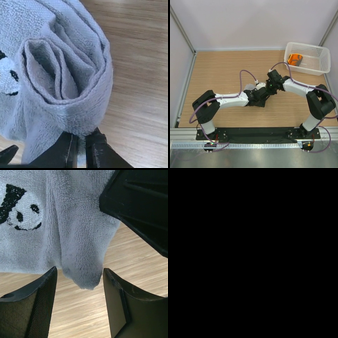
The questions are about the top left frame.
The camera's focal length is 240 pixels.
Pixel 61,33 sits 15.0 cm from the camera.
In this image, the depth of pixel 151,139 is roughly 17.5 cm.
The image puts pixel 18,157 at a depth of 25.1 cm.
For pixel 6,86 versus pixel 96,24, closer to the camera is pixel 96,24.
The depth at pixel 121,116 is 17.6 cm.
